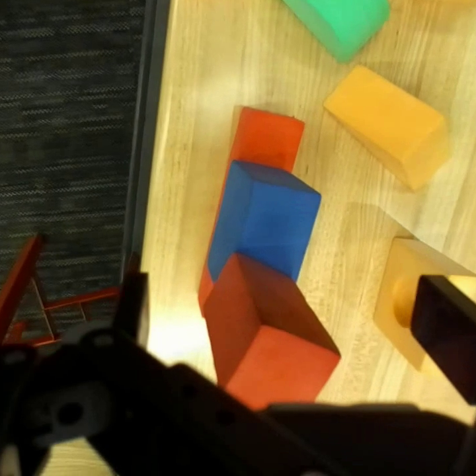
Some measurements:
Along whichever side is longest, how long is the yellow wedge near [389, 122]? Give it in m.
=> About 0.096 m.
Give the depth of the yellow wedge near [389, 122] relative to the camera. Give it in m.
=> Around 0.314 m.
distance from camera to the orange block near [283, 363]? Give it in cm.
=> It's 18.7 cm away.
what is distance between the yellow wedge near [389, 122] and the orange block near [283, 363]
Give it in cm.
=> About 20.0 cm.
